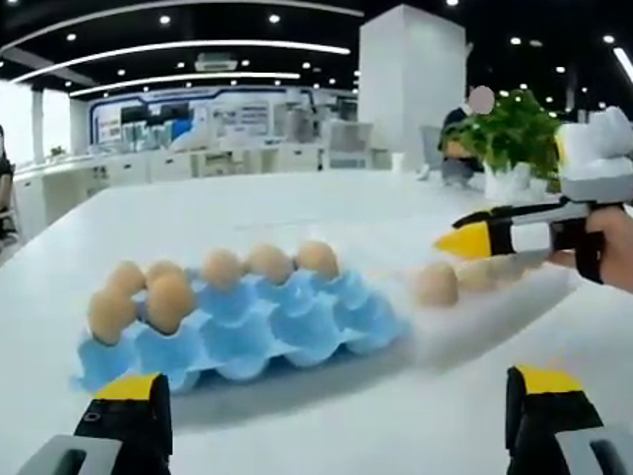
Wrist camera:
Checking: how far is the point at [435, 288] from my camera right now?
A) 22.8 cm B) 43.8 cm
A
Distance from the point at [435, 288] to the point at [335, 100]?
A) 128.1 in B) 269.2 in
B
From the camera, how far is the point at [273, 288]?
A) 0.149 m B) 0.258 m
B
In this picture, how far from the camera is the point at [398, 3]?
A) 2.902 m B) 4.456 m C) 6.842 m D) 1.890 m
A
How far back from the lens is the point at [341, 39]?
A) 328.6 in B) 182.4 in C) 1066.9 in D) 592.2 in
B
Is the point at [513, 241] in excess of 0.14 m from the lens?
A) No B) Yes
B
